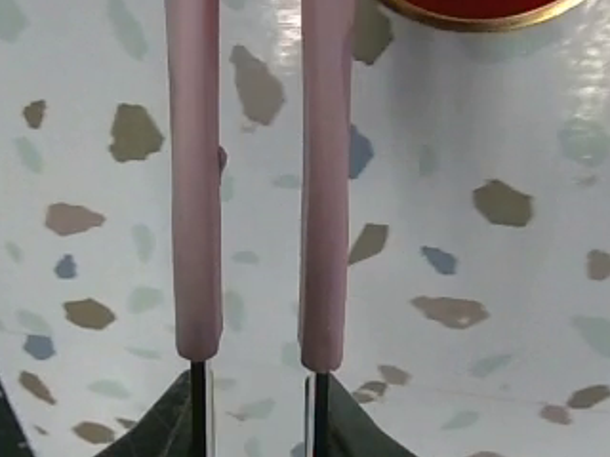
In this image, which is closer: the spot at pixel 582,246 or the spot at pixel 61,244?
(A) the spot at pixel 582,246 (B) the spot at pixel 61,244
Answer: (A)
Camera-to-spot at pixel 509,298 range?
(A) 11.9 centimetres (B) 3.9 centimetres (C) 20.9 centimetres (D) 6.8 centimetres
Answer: (C)
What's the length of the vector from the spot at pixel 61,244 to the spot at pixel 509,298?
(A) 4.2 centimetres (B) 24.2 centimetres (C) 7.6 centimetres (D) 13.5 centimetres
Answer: (D)
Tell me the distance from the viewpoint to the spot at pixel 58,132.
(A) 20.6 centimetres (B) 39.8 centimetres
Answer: (A)
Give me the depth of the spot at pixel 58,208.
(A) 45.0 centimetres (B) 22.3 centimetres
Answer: (B)
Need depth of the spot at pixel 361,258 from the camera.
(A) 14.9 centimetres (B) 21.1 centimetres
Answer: (B)
